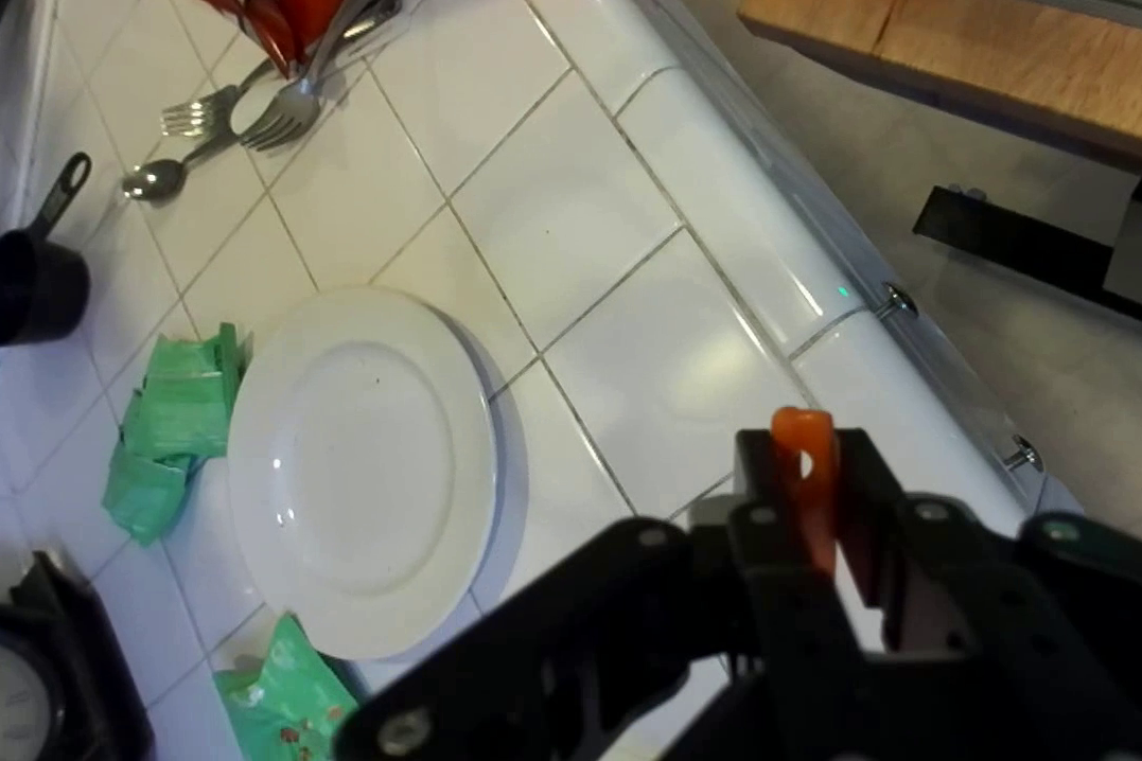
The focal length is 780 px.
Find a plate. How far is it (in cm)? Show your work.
Position in the image: (359, 446)
Edges: (346, 289), (380, 657)
Size in the image = √((380 − 346)² + (657 − 289)²) = 370 px
Physical size ≈ 20.7 cm
Distance = focal length × physical size ÷ size in the image = 780 × 20.7 ÷ 370 = 43.6 cm
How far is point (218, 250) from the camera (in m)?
0.54
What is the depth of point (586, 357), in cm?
40.1
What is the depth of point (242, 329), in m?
0.52
